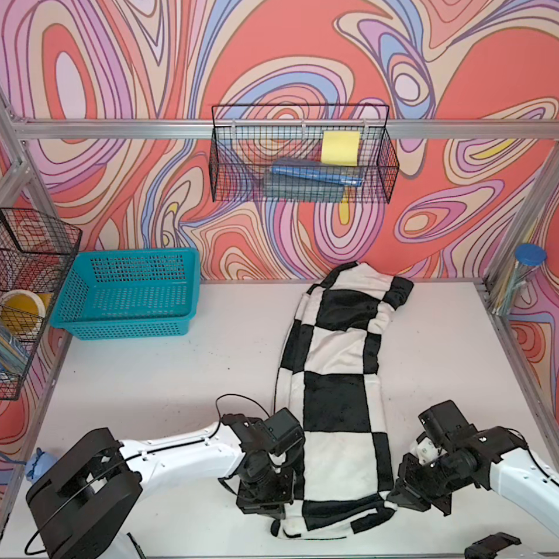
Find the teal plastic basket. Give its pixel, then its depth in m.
(161, 297), 1.194 m
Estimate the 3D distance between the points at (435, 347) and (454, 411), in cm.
41.8
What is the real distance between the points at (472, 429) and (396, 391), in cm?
33.3
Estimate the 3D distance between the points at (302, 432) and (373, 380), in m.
0.348
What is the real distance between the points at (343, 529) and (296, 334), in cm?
46.7
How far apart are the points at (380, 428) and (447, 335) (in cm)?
33.4
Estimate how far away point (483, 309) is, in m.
1.178
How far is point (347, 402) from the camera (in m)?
0.968
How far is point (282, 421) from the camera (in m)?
0.698
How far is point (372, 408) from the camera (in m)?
0.969
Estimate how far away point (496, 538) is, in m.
0.689
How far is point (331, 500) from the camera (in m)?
0.834
